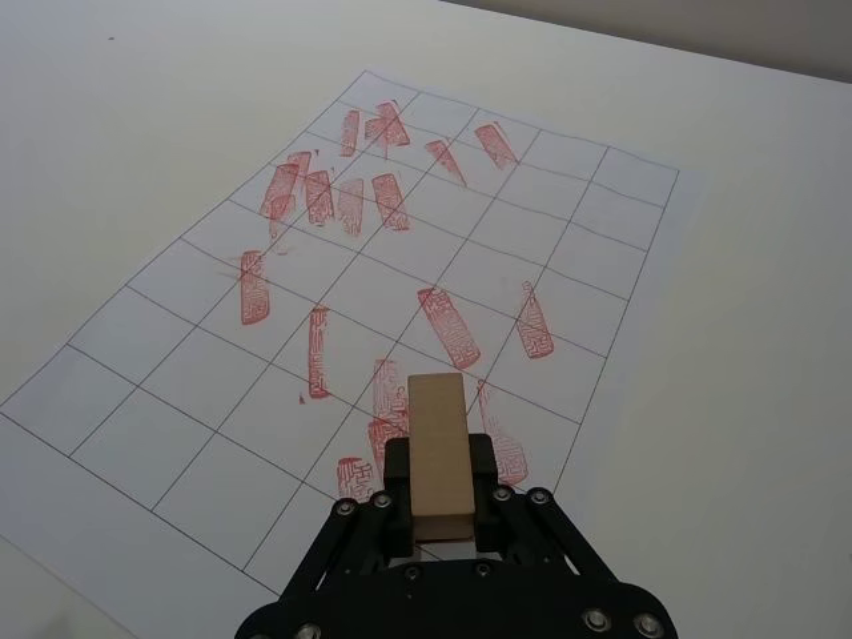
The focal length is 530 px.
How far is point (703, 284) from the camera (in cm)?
23.4
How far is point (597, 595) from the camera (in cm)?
10.8
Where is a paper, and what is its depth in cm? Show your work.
Position in the image: (427, 233)
Edges: (95, 602), (611, 147)
Apparent span = sqrt((611 - 95)^2 + (602 - 147)^2) = 688 px
Real span: about 29.7 cm
Depth = focal length * real span / apparent span = 530 * 29.7 / 688 = 22.9 cm
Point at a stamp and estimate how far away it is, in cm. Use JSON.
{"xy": [450, 329], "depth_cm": 21.8}
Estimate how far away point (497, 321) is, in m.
0.221
